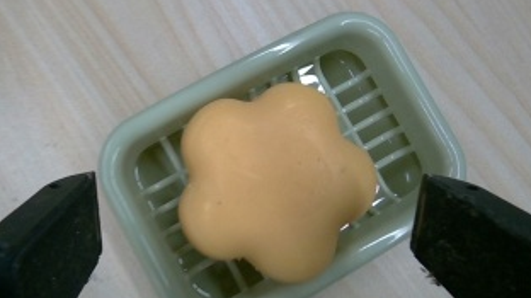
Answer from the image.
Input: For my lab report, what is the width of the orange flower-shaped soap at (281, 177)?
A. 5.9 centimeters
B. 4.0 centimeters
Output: A. 5.9 centimeters
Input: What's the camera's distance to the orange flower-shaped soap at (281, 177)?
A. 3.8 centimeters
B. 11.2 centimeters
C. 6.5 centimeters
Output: B. 11.2 centimeters
